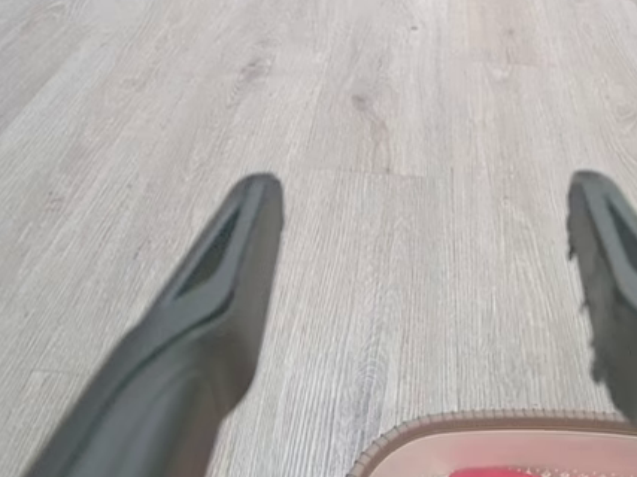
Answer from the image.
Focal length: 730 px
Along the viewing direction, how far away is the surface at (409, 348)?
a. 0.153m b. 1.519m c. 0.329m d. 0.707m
d.
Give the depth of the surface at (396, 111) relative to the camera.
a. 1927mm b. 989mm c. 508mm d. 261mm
b.
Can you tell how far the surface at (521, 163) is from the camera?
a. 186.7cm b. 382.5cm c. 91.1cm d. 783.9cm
c.
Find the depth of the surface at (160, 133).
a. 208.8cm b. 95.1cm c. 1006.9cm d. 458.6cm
b.
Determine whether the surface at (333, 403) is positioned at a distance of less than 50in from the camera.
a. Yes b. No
a.
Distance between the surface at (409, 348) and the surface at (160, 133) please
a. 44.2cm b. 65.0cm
a.
